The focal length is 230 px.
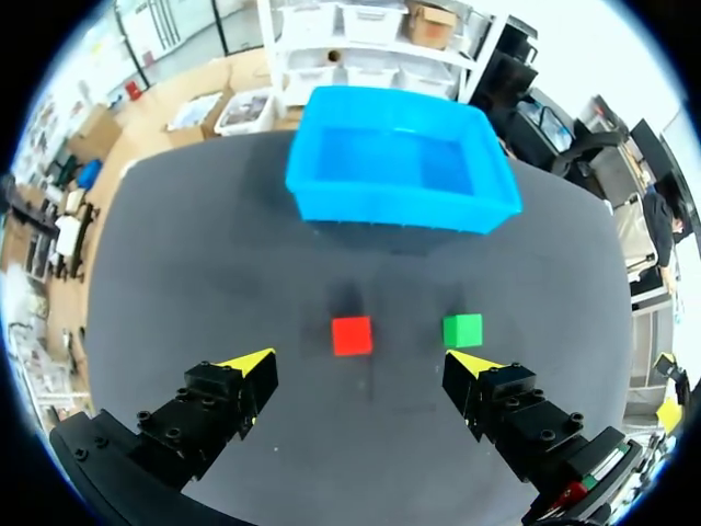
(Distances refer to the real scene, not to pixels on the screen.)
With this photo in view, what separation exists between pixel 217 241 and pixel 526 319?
0.382 meters

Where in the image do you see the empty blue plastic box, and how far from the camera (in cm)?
(400, 164), 27.2 cm

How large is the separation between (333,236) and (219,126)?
1.303m

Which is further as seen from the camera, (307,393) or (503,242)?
(503,242)

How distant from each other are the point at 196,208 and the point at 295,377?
0.236 m

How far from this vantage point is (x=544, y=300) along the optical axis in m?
0.240

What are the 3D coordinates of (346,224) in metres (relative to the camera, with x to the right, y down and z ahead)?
(-0.015, -0.047, 0.244)

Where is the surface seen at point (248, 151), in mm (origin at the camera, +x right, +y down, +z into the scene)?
(-157, -163, 267)

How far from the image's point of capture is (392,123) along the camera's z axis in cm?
27.1

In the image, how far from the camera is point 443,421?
0.193 metres

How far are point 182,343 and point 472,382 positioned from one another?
26.8 cm

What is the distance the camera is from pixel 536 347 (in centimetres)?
22.1

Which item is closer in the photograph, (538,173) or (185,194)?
(185,194)

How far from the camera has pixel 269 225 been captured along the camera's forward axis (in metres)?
0.237

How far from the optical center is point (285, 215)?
0.793 feet

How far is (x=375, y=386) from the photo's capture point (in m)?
0.201

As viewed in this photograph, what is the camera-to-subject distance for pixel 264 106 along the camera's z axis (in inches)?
40.43

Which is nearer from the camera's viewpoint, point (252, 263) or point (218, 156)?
point (252, 263)
